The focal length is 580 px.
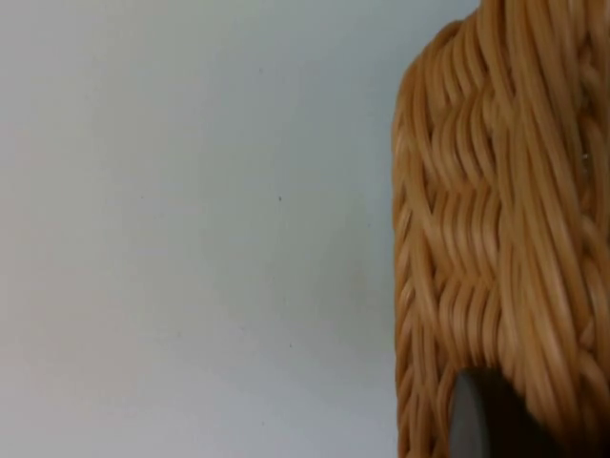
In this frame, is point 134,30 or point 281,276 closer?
point 134,30

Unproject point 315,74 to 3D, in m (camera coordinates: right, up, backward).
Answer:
(0.004, 0.087, -0.310)

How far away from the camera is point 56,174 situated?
24.0 centimetres

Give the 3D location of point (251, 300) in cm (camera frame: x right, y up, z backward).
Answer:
(-2.9, -3.0, -28.9)

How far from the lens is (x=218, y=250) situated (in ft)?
0.918

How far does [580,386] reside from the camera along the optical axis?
9.4 centimetres

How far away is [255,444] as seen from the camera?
29.0cm

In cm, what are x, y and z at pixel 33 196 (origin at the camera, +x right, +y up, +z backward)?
(-11.0, 1.7, -23.6)

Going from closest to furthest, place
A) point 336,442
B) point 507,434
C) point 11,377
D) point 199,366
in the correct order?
point 507,434
point 11,377
point 199,366
point 336,442

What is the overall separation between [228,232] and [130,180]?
0.171 ft

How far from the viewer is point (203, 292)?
0.275 meters

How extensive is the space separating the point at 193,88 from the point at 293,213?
0.257 feet

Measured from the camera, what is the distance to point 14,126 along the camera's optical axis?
0.231m

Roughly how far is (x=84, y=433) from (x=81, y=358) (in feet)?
0.103

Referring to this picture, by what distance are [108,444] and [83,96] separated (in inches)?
5.77

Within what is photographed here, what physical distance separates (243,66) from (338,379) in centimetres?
17.1

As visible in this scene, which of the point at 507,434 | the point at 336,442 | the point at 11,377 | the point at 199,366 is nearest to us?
the point at 507,434

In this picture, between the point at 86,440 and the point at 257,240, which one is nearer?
the point at 86,440

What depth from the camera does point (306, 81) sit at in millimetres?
307

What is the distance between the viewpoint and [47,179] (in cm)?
23.8

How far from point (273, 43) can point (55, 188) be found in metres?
0.128

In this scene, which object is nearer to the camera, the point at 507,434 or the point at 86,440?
the point at 507,434

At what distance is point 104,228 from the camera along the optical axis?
9.86 inches
